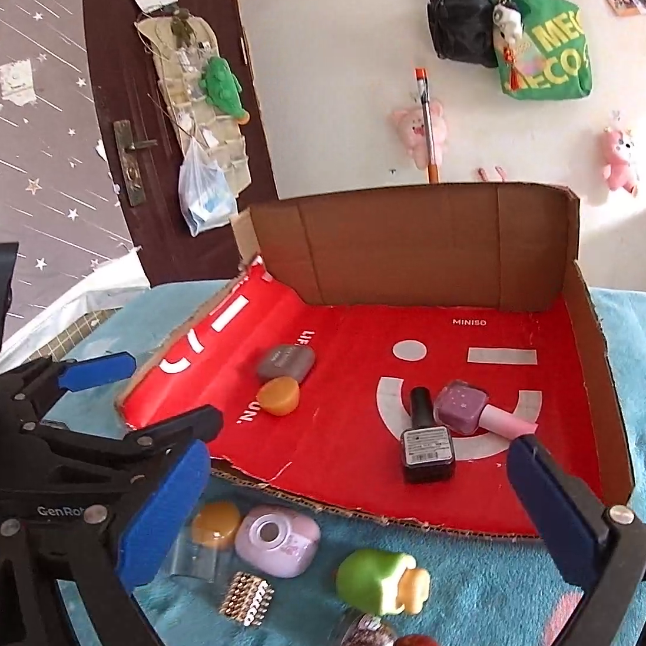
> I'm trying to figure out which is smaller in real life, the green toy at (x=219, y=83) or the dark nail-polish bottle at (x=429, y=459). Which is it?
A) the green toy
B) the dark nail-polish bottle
B
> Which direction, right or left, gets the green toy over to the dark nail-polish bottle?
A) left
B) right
B
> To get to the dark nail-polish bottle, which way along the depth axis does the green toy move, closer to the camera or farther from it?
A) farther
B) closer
B
